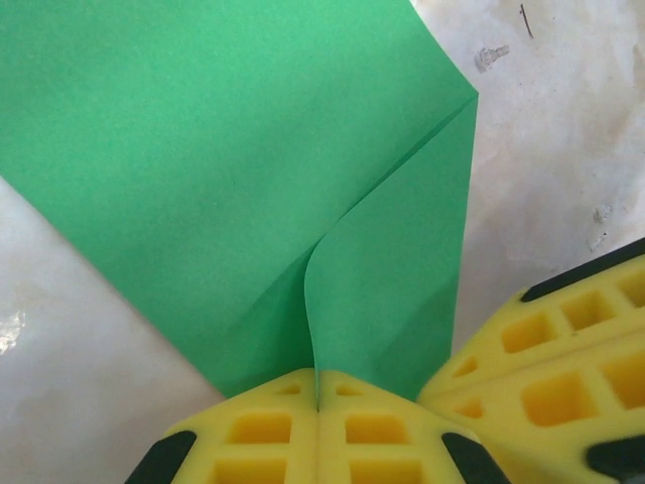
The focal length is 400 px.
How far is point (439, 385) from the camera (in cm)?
8.1
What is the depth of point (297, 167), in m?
0.090
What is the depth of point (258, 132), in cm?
8.5
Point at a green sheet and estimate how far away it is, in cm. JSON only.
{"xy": [238, 156], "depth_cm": 8.4}
